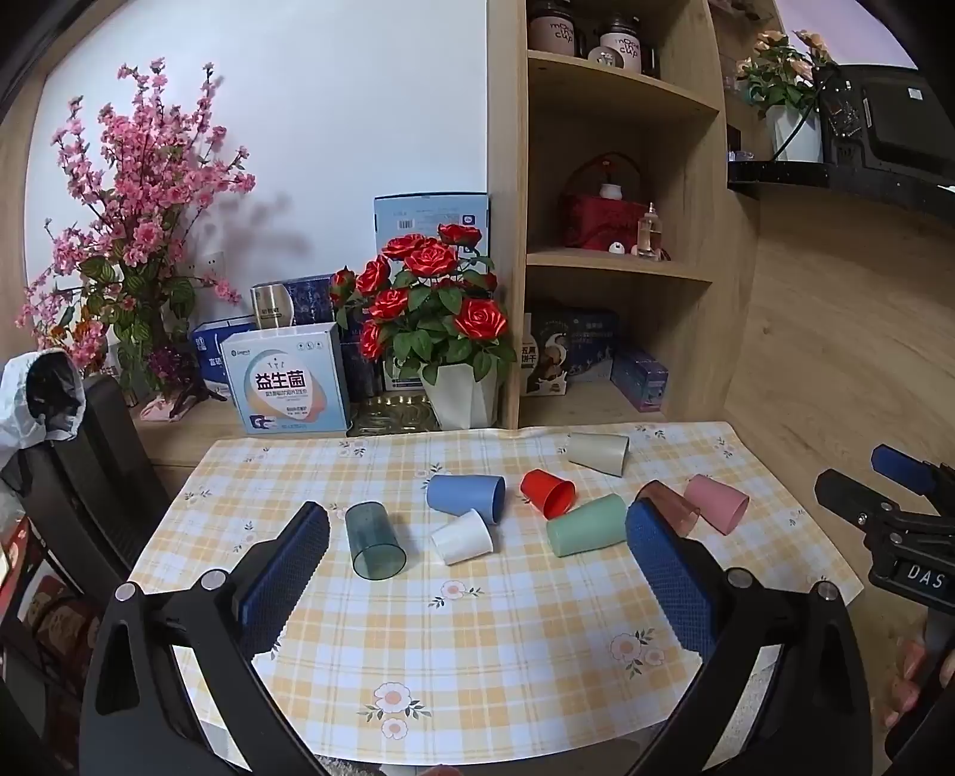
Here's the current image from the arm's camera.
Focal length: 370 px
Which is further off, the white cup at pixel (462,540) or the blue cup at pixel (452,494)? the blue cup
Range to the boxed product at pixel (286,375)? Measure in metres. 0.724 metres
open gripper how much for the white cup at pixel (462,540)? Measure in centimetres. 7.1 centimetres
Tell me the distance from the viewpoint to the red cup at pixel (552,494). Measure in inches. 21.6 inches
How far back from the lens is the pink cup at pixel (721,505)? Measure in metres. 0.463 metres
